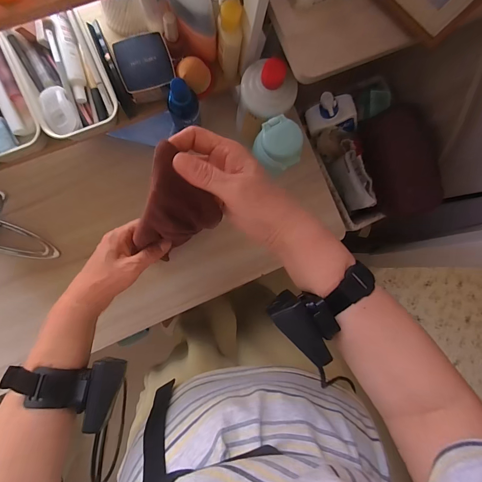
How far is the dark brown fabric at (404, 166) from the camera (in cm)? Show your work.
Endpoints: (391, 106), (417, 214)
Physical span ≈ 21.5 cm
Span in the image = √((417 − 391)² + (214 − 106)²) = 111 px
Focal length ≈ 310 px
Distance from the camera = focal length × physical span ÷ span in the image = 310 × 21.5 ÷ 111 = 60.0 cm
